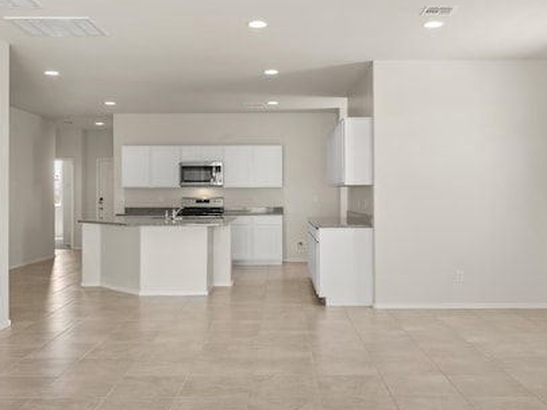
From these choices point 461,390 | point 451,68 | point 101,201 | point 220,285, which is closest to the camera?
point 461,390

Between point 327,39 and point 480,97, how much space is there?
1.99m

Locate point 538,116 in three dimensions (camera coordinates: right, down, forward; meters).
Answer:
(2.90, -0.97, 5.98)

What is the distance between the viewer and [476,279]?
19.8 feet

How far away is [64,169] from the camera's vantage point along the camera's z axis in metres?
12.5

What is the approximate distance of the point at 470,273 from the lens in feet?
19.8

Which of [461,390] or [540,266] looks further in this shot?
[540,266]

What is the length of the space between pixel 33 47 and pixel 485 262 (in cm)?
517

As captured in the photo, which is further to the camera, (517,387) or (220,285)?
(220,285)

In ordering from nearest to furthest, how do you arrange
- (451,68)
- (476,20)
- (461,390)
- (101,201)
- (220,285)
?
(461,390) → (476,20) → (451,68) → (220,285) → (101,201)

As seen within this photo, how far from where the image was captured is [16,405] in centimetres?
332

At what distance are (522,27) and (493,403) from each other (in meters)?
3.23

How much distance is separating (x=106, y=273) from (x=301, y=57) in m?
4.00

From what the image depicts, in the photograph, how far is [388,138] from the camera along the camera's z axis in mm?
6034

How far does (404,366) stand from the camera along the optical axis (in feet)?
13.2

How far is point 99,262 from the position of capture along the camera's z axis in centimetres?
765

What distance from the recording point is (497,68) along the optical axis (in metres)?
5.98

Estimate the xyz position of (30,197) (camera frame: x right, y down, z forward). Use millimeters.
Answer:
(-4283, -136, 9769)

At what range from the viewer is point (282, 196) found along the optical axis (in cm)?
1011

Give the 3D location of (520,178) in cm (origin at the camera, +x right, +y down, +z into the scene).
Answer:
(270, -29, 599)

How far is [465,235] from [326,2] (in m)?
3.16

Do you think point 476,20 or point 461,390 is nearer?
point 461,390

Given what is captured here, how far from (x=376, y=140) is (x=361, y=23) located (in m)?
1.64
